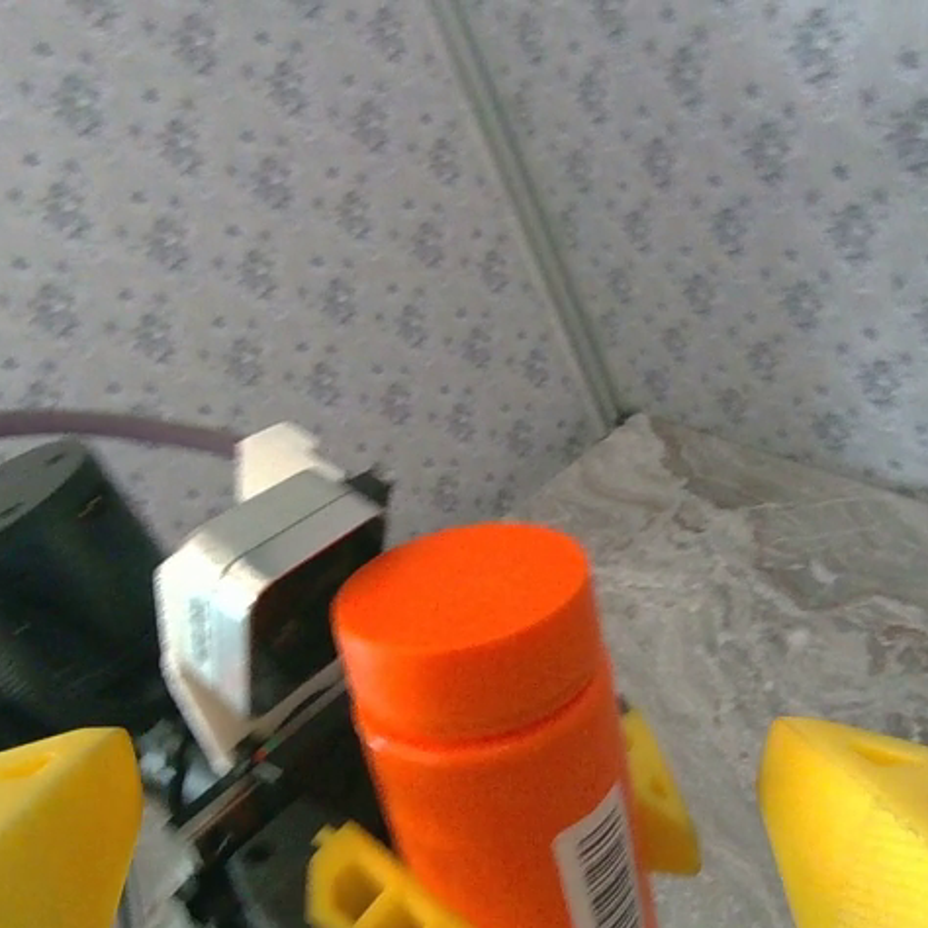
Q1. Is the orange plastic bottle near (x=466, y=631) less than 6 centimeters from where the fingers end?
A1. yes

